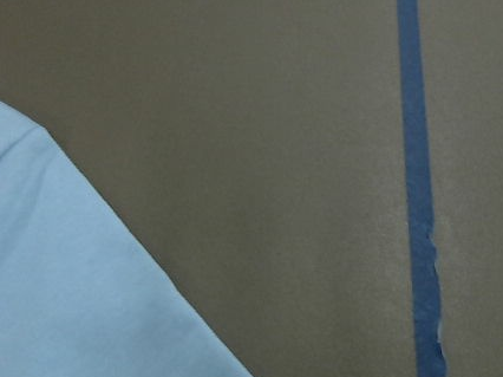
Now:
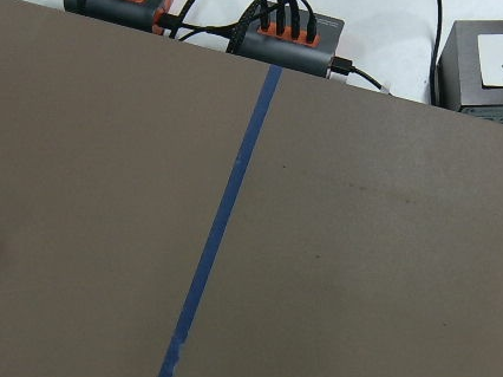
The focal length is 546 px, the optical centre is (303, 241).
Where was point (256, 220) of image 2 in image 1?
[462, 42]
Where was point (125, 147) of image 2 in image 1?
[230, 8]
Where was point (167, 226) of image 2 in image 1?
[330, 80]
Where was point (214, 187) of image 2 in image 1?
[380, 21]
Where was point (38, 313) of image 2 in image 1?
[158, 246]
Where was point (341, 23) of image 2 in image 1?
out of view
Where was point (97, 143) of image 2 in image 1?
[187, 14]
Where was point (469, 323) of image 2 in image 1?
out of view
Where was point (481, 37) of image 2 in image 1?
out of view
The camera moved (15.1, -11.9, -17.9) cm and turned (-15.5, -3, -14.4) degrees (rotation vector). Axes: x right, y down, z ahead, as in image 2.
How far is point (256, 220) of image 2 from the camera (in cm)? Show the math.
In image 1: (462, 42)
Lens distortion: small
Without the rotation = (462, 42) rotated by (15.5, 3, 14.4) degrees = (591, -92)
Shift in x = 591 - 256 = 335 px
Pixels from centre = 591 - 303 = 288 px
Depth = (focal length × move right - pixels from centre × move ahead) / shift = (546 × 15.1 - 288 × (-17.9)) / 335 = (8244.6 - (-5155.2)) / 335 = 13399.8 / 335 = 40.0 cm
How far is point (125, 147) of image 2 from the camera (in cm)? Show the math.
In image 1: (230, 8)
Lens distortion: small
Without the rotation = (230, 8) rotated by (15.5, 3, 14.4) degrees = (340, -202)
Shift in y = -202 - 147 = -349 px
Pixels from centre = -202 - 241 = -443 px
Depth = (focal length × move down - pixels from centre × move ahead) / shift = (546 × (-11.9) - (-443) × (-17.9)) / (-349) = (-6497.4 - 7929.7) / (-349) = -14427.1 / (-349) = 41.3 cm
